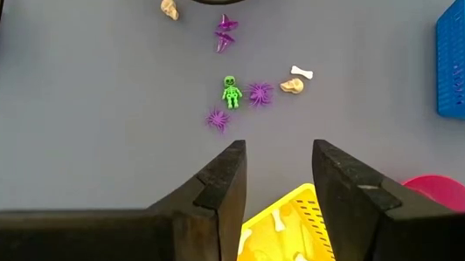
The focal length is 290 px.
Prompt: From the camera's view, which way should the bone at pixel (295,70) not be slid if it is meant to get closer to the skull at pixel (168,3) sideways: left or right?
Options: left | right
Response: right

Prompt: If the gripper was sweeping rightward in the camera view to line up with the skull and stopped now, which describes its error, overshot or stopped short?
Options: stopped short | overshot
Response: overshot

